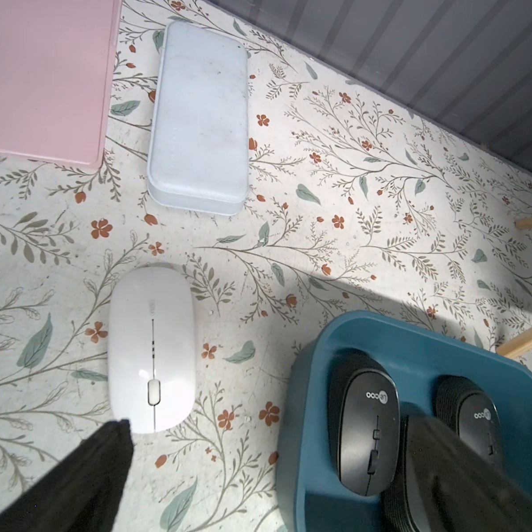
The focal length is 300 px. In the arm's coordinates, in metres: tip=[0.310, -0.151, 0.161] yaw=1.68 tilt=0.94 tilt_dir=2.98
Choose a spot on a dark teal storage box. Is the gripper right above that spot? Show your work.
Dark teal storage box: at (420, 355)
Spot straight below the gripper: (199, 421)
Offset right in the picture ≈ 0.192 m
Offset up in the picture ≈ 0.049 m
Picture right, in the arm's axes = (cos(yaw), sin(yaw)) = (cos(1.68), sin(1.68)) = (-0.109, 0.994)
Picture up, in the arm's axes = (-sin(yaw), cos(yaw)) = (-0.994, -0.109)
Move = offset right × picture right + offset up × picture up = 0.192 × (-0.109, 0.994) + 0.049 × (-0.994, -0.109) = (-0.070, 0.186) m
New position = tip + move = (0.310, -0.151) + (-0.070, 0.186) = (0.240, 0.035) m
Distance to move = √((-0.070)² + 0.186²) = 0.199 m
Lined up (within 0.02 m)? 0.199 ≥ 0.02, so no
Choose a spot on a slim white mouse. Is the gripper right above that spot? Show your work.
Slim white mouse: at (150, 318)
Spot straight below the gripper: (199, 421)
Offset right in the picture ≈ -0.044 m
Offset up in the picture ≈ 0.061 m
Picture right, in the arm's axes = (cos(yaw), sin(yaw)) = (cos(1.68), sin(1.68)) = (-0.109, 0.994)
Picture up, in the arm's axes = (-sin(yaw), cos(yaw)) = (-0.994, -0.109)
Move = offset right × picture right + offset up × picture up = -0.044 × (-0.109, 0.994) + 0.061 × (-0.994, -0.109) = (-0.056, -0.050) m
New position = tip + move = (0.310, -0.151) + (-0.056, -0.050) = (0.254, -0.201) m
Distance to move = √((-0.056)² + (-0.050)²) = 0.075 m
Lined up (within 0.02 m)? 0.075 ≥ 0.02, so no
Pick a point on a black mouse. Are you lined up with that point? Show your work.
Black mouse: at (363, 407)
Spot straight below the gripper: (199, 421)
Offset right in the picture ≈ 0.124 m
Offset up in the picture ≈ 0.010 m
Picture right, in the arm's axes = (cos(yaw), sin(yaw)) = (cos(1.68), sin(1.68)) = (-0.109, 0.994)
Picture up, in the arm's axes = (-sin(yaw), cos(yaw)) = (-0.994, -0.109)
Move = offset right × picture right + offset up × picture up = 0.124 × (-0.109, 0.994) + 0.010 × (-0.994, -0.109) = (-0.023, 0.122) m
New position = tip + move = (0.310, -0.151) + (-0.023, 0.122) = (0.287, -0.029) m
Distance to move = √((-0.023)² + 0.122²) = 0.124 m
Lined up (within 0.02 m)? 0.124 ≥ 0.02, so no
